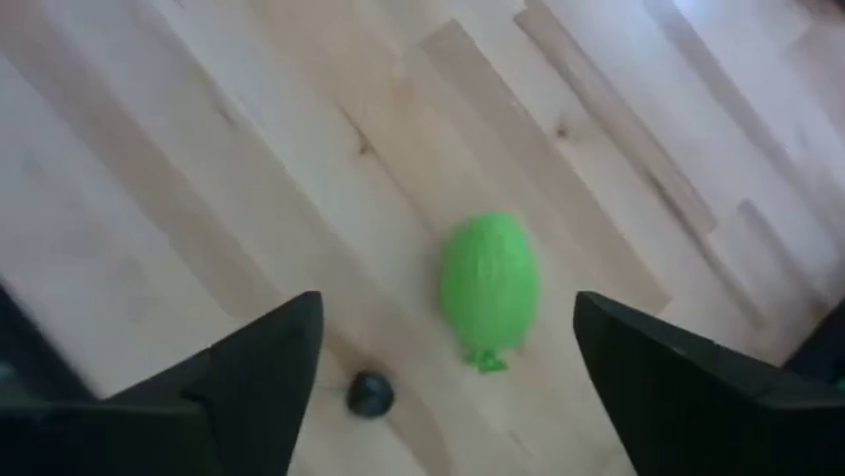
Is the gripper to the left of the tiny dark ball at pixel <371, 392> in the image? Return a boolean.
False

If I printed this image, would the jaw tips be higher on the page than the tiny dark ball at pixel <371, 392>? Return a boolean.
True.

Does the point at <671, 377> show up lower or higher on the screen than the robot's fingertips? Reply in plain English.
In the photo, the point at <671, 377> appears lower than the robot's fingertips.

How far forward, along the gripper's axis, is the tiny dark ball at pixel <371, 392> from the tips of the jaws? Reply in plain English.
Looking down the gripper's axis, the fingertips are behind the tiny dark ball at pixel <371, 392> by 0.081 m.

